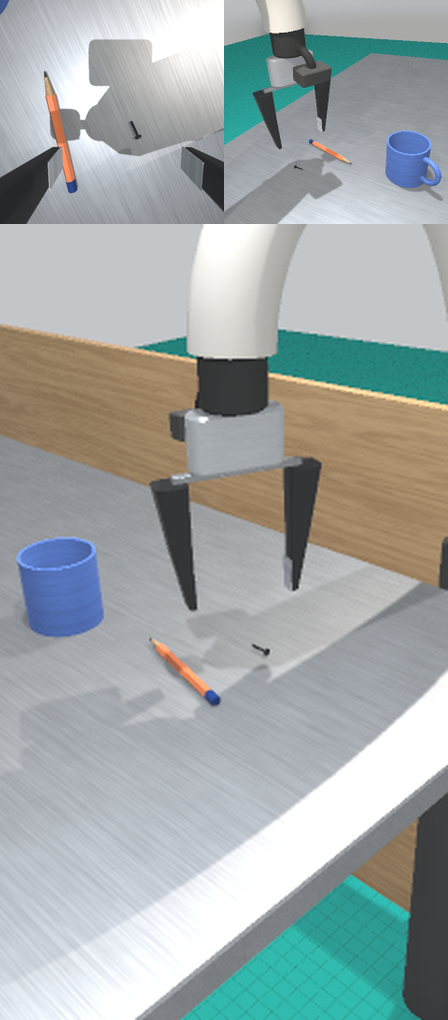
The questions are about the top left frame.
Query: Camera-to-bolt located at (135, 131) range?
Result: About 201 mm.
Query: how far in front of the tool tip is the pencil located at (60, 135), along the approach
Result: About 56 mm.
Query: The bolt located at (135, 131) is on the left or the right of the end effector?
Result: Right.
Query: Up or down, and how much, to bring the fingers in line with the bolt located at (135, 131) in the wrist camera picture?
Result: Up: 6 mm.
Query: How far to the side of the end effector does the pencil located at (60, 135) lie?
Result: Left: 61 mm.
